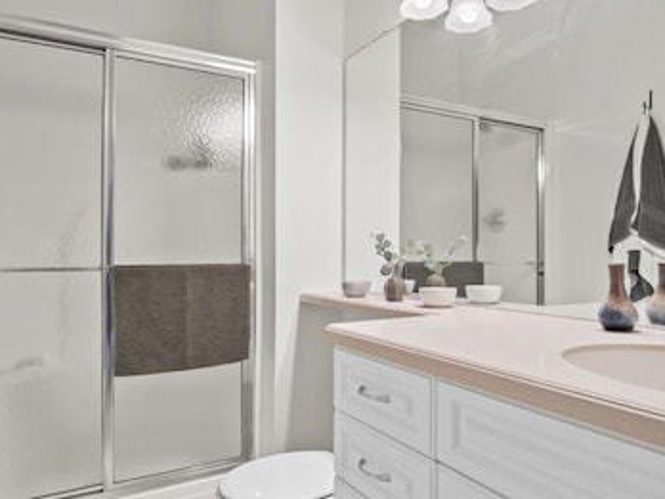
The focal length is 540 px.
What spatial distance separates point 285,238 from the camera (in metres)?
2.27

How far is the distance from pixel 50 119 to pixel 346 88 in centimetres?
119

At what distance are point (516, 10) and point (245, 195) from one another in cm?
129

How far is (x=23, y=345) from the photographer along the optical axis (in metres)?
2.17

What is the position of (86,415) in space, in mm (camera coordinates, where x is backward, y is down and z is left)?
(-2259, 657, 954)

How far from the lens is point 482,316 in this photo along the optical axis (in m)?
1.53

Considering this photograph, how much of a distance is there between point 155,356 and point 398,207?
110 cm

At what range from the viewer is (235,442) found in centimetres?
238

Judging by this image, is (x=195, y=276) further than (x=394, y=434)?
Yes

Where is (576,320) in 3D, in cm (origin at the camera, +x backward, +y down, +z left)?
(-139, 19, -66)

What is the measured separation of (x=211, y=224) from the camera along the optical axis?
234 cm

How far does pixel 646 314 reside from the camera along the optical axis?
1205 mm

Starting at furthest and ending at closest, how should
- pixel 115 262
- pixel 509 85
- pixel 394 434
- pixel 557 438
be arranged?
pixel 115 262 → pixel 509 85 → pixel 394 434 → pixel 557 438

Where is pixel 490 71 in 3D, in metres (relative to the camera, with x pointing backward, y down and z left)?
(-1.72, -0.58, -0.52)

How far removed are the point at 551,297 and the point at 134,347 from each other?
152 cm

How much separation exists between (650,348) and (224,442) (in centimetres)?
187

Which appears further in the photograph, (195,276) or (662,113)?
(195,276)

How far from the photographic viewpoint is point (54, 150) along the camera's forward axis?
225 centimetres

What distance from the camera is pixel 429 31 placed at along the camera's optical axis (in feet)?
6.49

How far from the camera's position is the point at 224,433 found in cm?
239

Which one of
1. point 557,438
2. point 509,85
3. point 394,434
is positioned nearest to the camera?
point 557,438

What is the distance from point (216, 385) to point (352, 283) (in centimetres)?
80
